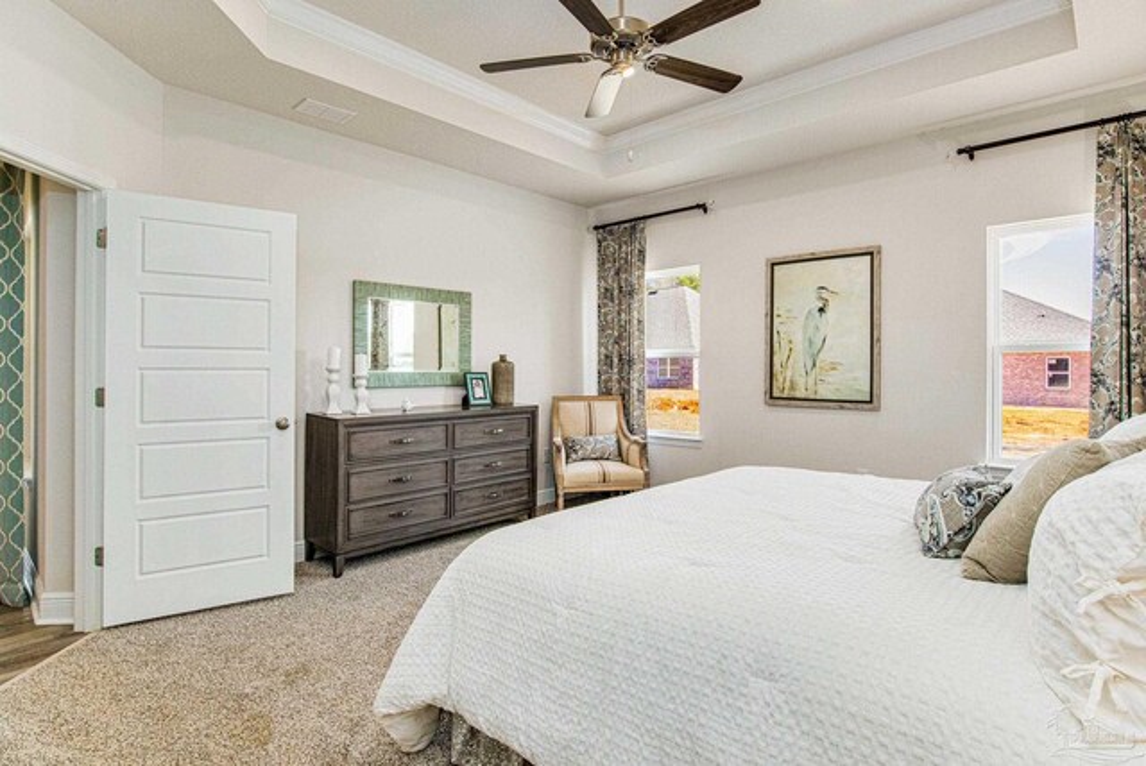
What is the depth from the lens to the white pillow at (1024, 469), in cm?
193.7
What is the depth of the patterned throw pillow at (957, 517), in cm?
174.6
